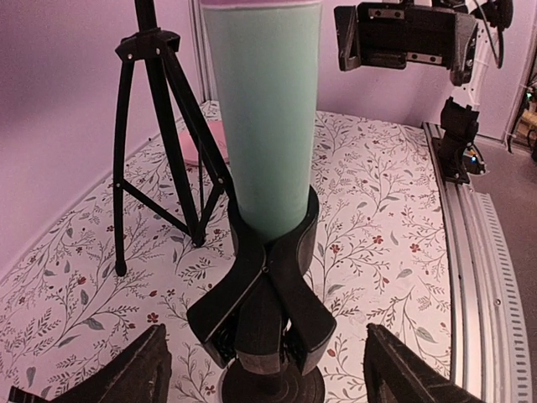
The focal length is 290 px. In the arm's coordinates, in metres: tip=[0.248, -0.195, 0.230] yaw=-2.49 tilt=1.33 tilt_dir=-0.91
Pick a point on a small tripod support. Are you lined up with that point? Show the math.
Small tripod support: pixel (153, 45)
Where the gripper would land if lowered vertically: (266, 342)
Error right in the picture ≈ -0.102 m
Error up in the picture ≈ 0.226 m
Picture right, in the arm's axes = (cos(yaw), sin(yaw)) = (cos(-2.49), sin(-2.49)) = (-0.795, -0.606)
Picture up, in the arm's axes = (-sin(yaw), cos(yaw)) = (0.606, -0.795)
Move = error right * picture right + error up * picture up = -0.102 * (-0.795, -0.606) + 0.226 * (0.606, -0.795) = (0.218, -0.118) m
New position = tip + move = (0.248, -0.195) + (0.218, -0.118) = (0.466, -0.313) m
Distance to move = sqrt(0.218^2 + (-0.118)^2) = 0.248 m
Lined up (within 0.02 m)? 0.248 >= 0.02, so no
